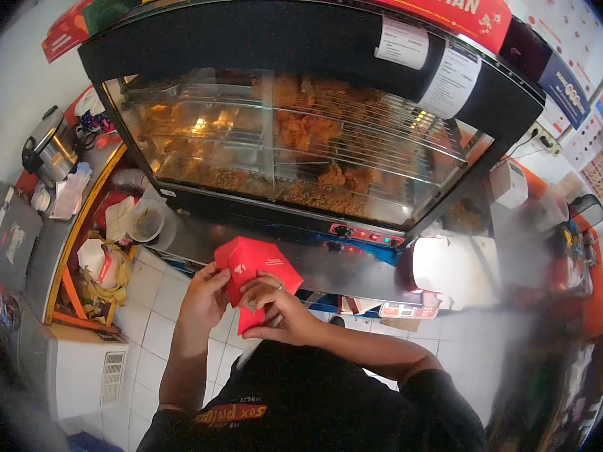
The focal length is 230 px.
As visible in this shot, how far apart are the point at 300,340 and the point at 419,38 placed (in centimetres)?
43.5

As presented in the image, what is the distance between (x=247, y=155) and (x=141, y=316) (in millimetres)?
1517

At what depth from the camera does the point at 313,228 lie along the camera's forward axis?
2.303ft

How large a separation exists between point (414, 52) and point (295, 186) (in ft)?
1.712

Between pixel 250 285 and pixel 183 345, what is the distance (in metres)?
0.181

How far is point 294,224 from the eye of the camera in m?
0.708

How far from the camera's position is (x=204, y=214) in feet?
2.553

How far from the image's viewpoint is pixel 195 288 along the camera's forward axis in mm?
347

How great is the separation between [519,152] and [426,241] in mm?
881

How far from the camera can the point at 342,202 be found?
66.4cm

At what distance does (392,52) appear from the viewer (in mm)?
190

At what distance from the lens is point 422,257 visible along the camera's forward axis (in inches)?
27.10

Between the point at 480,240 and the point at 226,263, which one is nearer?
the point at 226,263

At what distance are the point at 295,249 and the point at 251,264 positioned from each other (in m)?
0.454

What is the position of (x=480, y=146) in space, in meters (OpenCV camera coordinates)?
(0.346, -0.152, 0.329)

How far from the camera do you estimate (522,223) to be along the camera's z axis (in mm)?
882

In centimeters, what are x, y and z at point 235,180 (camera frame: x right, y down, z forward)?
(-19.5, -13.4, 65.9)

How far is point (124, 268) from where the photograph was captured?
1.150m

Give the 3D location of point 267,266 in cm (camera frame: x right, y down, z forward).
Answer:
(-6.1, 7.3, 41.2)
